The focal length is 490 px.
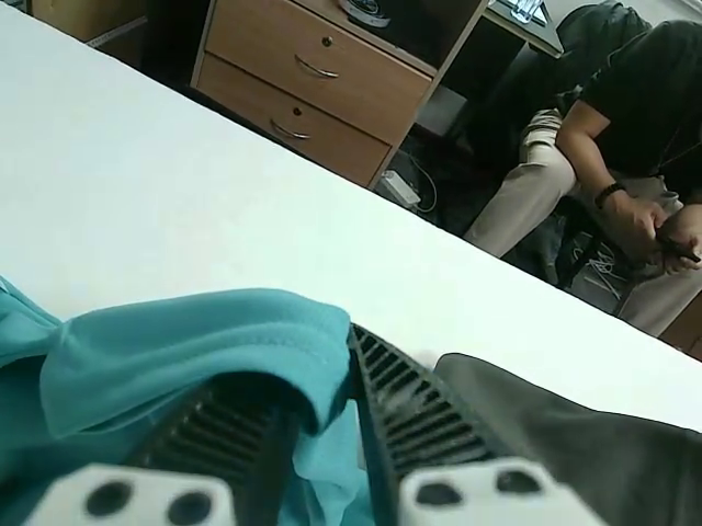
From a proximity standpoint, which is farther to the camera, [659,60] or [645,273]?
[645,273]

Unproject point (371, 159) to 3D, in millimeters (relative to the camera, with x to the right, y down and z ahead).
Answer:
(25, -251, 1192)

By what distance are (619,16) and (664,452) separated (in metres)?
1.546

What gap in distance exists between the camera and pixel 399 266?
41.4cm

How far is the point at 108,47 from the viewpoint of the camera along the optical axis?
1.237 m

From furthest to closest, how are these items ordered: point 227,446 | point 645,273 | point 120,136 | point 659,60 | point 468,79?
point 468,79, point 645,273, point 659,60, point 120,136, point 227,446

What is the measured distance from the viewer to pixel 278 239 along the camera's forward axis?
37.4cm

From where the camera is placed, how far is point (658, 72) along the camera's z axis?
1.107m

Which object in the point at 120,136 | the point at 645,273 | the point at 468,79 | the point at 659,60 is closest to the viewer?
the point at 120,136

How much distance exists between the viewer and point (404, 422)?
0.305 feet

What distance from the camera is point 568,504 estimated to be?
7.0cm

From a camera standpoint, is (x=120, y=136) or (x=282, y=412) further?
(x=120, y=136)

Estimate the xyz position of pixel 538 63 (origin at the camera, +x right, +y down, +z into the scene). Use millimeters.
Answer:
(551, -623, 1544)

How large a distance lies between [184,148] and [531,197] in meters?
1.003

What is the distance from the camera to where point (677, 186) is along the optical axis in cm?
133.4

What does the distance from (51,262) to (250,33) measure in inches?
35.60

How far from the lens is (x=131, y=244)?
31.5cm

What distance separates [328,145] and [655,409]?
919 millimetres

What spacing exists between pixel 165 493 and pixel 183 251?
277 millimetres

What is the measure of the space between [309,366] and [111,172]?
301mm

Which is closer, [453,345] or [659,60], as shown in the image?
[453,345]

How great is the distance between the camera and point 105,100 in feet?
1.297

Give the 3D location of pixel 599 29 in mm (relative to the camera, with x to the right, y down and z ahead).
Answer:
(704, -692, 1465)
